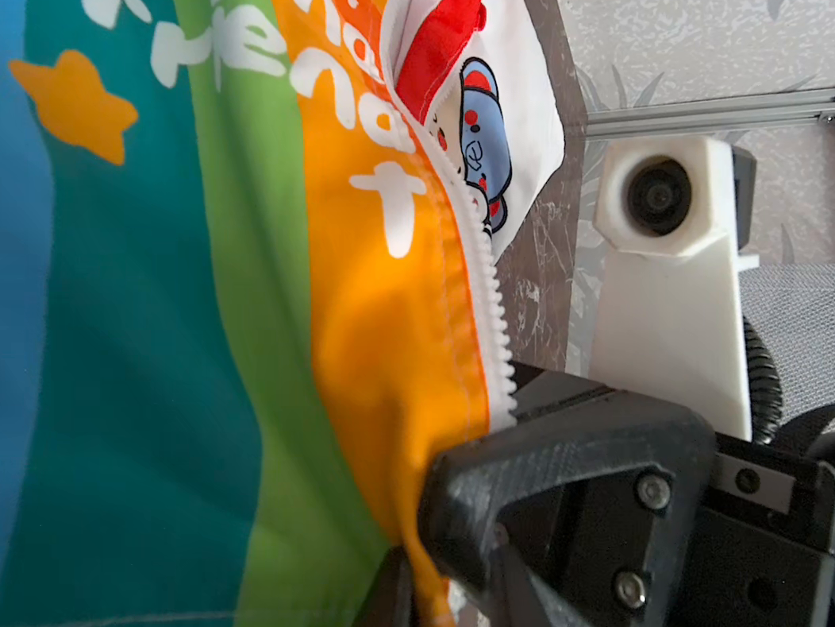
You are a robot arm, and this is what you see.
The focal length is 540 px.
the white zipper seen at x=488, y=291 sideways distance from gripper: 0.01 meters right
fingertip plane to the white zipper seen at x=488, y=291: 0.04 meters
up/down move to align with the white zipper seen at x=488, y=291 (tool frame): 0.03 meters up
